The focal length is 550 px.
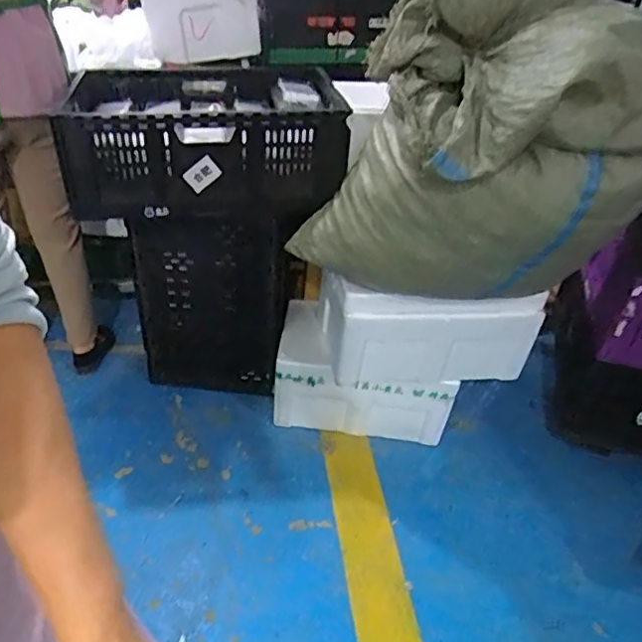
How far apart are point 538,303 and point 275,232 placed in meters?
0.614

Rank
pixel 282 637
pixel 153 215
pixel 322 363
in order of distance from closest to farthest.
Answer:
pixel 282 637, pixel 153 215, pixel 322 363

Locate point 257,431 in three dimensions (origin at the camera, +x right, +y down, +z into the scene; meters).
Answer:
(-0.171, 0.300, 1.466)

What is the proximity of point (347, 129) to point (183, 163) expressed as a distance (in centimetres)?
34.4

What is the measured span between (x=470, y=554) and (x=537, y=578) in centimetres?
14.5

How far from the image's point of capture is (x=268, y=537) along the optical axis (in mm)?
1256

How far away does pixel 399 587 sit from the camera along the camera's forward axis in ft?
3.860

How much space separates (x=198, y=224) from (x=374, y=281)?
434 millimetres

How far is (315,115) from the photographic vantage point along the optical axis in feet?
3.789

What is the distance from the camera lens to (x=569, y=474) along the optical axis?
1.479m

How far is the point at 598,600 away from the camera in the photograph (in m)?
1.218

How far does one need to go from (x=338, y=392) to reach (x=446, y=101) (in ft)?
2.477

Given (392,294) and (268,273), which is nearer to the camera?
(392,294)

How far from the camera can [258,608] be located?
113.4 centimetres

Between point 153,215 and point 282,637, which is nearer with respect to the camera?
point 282,637

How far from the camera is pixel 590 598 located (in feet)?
4.005

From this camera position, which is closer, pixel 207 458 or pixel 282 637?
pixel 282 637

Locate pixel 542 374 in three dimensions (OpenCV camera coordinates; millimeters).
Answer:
(645, 162, 1704)

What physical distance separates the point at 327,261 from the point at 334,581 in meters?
0.693

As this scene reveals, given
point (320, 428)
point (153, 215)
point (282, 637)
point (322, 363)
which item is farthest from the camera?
point (320, 428)

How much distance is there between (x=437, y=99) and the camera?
0.963 meters

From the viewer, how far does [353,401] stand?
147.2 cm

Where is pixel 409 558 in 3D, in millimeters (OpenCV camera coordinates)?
(205, 550, 1271)
